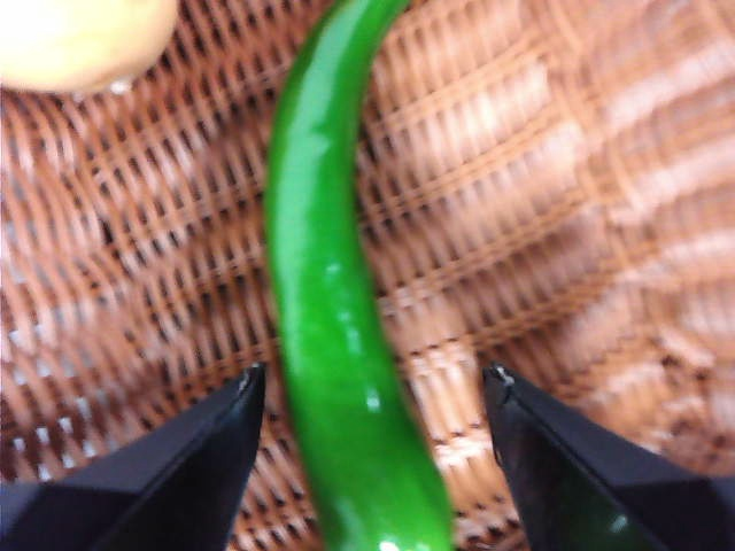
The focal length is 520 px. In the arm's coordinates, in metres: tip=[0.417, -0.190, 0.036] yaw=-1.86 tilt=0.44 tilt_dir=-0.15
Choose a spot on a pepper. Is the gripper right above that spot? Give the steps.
Pepper: at (334, 333)
Spot straight below the gripper: (375, 381)
Offset right in the image ≈ -0.007 m
Offset up in the image ≈ 0.013 m
Image right, in the arm's axes = (cos(yaw), sin(yaw)) = (cos(-1.86), sin(-1.86)) = (-0.285, -0.958)
Image up, in the arm's axes = (-sin(yaw), cos(yaw)) = (0.958, -0.285)
Move = offset right × image right + offset up × image up = -0.007 × (-0.285, -0.958) + 0.013 × (0.958, -0.285) = (0.014, 0.003) m
Target = tip + move = (0.417, -0.190) + (0.014, 0.003) = (0.431, -0.187) m
Distance to move = √(0.014² + 0.003²) = 0.014 m
Lined up (within 0.02 m)? 0.014 < 0.02, so yes
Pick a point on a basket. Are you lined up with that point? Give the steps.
Basket: at (550, 229)
Spot straight below the gripper: (375, 381)
Offset right in the image ≈ 0.048 m
Offset up in the image ≈ 0.039 m
Image right, in the arm's axes = (cos(yaw), sin(yaw)) = (cos(-1.86), sin(-1.86)) = (-0.285, -0.958)
Image up, in the arm's axes = (-sin(yaw), cos(yaw)) = (0.958, -0.285)
Move = offset right × image right + offset up × image up = 0.048 × (-0.285, -0.958) + 0.039 × (0.958, -0.285) = (0.024, -0.057) m
Target = tip + move = (0.417, -0.190) + (0.024, -0.057) = (0.441, -0.247) m
Distance to move = √(0.024² + (-0.057)²) = 0.062 m
Lined up (within 0.02 m)? 0.062 ≥ 0.02, so no
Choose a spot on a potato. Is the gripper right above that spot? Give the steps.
Potato: at (82, 41)
Spot straight below the gripper: (375, 381)
Offset right in the image ≈ -0.056 m
Offset up in the image ≈ 0.072 m
Image right, in the arm's axes = (cos(yaw), sin(yaw)) = (cos(-1.86), sin(-1.86)) = (-0.285, -0.958)
Image up, in the arm's axes = (-sin(yaw), cos(yaw)) = (0.958, -0.285)
Move = offset right × image right + offset up × image up = -0.056 × (-0.285, -0.958) + 0.072 × (0.958, -0.285) = (0.085, 0.033) m
Target = tip + move = (0.417, -0.190) + (0.085, 0.033) = (0.502, -0.157) m
Distance to move = √(0.085² + 0.033²) = 0.091 m
Lined up (within 0.02 m)? 0.091 ≥ 0.02, so no
